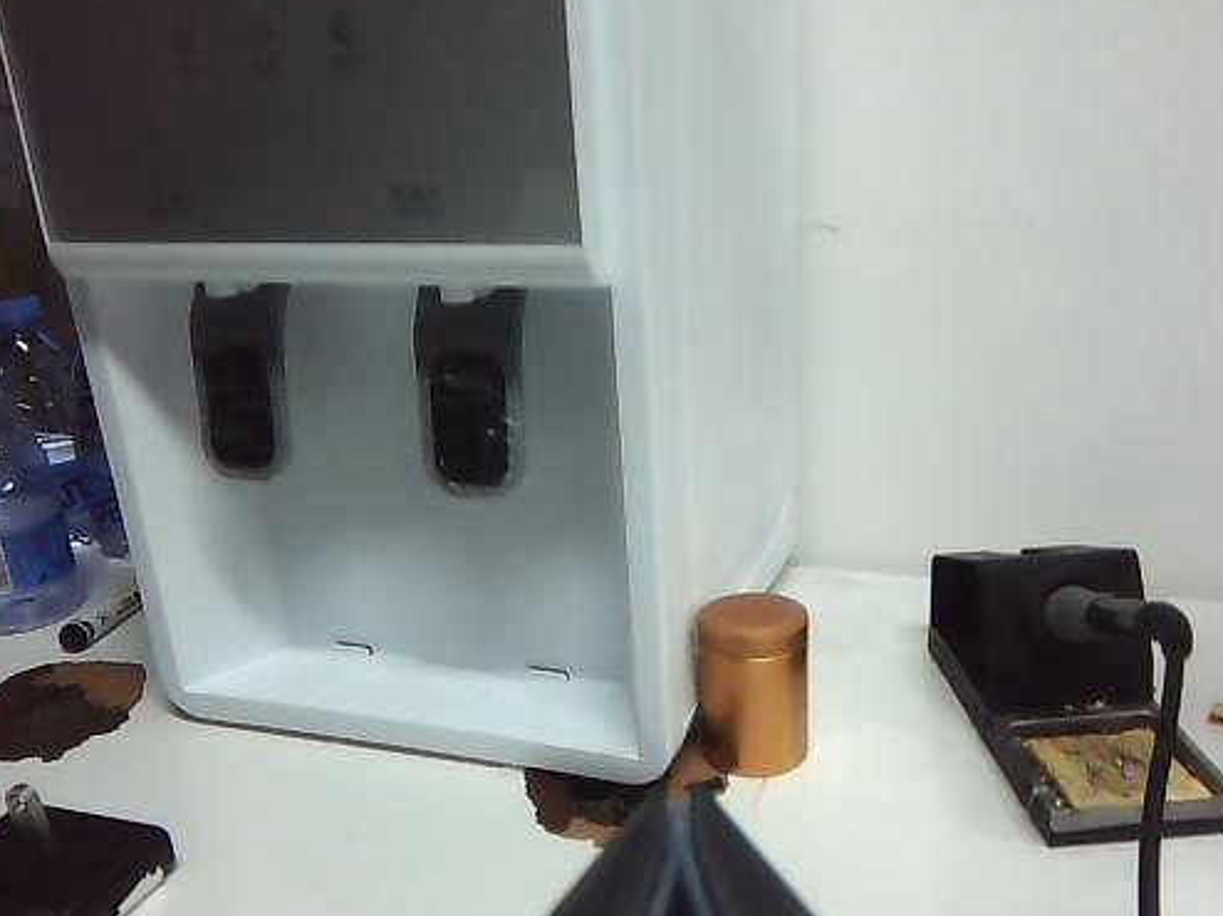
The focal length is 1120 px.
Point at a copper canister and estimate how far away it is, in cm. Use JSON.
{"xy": [748, 682], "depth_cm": 45.2}
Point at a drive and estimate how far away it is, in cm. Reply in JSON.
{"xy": [18, 805], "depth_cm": 40.6}
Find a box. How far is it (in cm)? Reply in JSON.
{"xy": [48, 875], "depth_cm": 39.6}
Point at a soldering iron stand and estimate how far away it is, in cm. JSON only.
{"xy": [1075, 701], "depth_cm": 47.8}
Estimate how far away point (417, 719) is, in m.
0.49
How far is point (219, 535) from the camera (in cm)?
50.9
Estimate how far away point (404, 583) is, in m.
0.51
